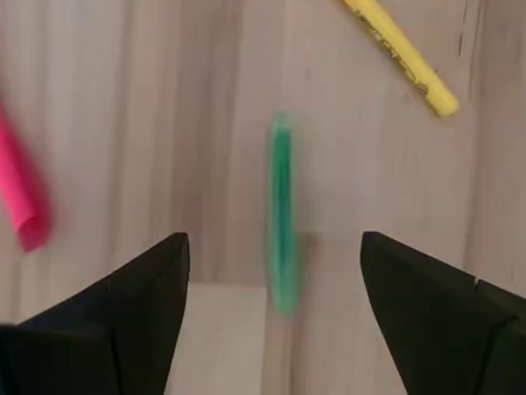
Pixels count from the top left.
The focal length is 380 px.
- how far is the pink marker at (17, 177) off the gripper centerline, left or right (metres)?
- 0.107 metres to the left
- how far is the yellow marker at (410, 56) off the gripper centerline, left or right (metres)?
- 0.063 metres to the right
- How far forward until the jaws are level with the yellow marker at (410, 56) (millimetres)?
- 82 millimetres
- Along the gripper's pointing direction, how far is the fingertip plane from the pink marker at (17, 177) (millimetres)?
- 57 millimetres
